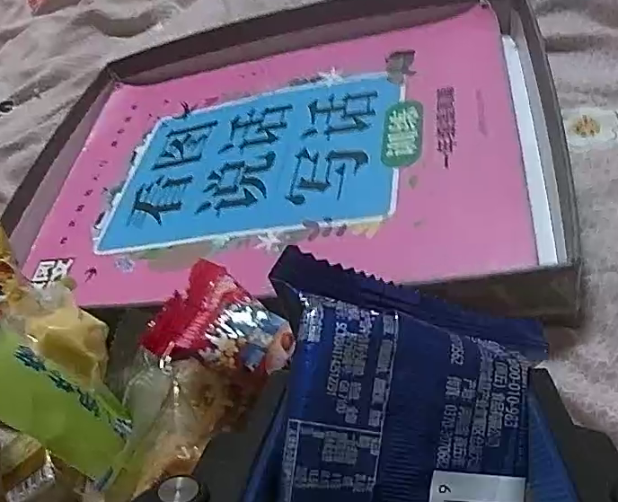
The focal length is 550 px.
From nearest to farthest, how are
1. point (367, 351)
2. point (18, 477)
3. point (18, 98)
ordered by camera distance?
point (367, 351) → point (18, 477) → point (18, 98)

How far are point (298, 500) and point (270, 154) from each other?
21.8 centimetres

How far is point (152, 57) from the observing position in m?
0.38

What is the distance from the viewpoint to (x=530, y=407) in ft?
0.33

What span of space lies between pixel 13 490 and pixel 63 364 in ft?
0.25

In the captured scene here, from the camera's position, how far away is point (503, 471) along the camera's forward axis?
0.316 ft

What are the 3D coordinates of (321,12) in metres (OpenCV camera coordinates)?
(0.004, -0.155, 0.337)

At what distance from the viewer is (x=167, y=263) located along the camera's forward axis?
0.26 m

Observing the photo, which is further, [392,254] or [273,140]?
[273,140]

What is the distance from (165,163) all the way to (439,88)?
0.16m

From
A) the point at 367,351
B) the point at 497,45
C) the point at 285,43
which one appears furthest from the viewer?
the point at 285,43

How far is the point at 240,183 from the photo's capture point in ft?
0.92

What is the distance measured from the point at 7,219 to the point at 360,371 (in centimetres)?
28.6

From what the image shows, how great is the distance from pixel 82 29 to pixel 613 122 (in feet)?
1.62

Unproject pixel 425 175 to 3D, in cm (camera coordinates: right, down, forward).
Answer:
(5.1, -3.3, 23.9)

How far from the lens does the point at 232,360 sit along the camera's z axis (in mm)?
162

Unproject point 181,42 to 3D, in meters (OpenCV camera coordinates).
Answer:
(-0.096, -0.148, 0.373)

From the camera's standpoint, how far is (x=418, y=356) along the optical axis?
9.9 centimetres

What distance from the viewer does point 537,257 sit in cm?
18.9

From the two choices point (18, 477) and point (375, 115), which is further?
point (375, 115)

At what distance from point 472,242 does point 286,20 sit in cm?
22.1

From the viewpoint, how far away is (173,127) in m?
0.34

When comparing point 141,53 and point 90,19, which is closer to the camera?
point 141,53
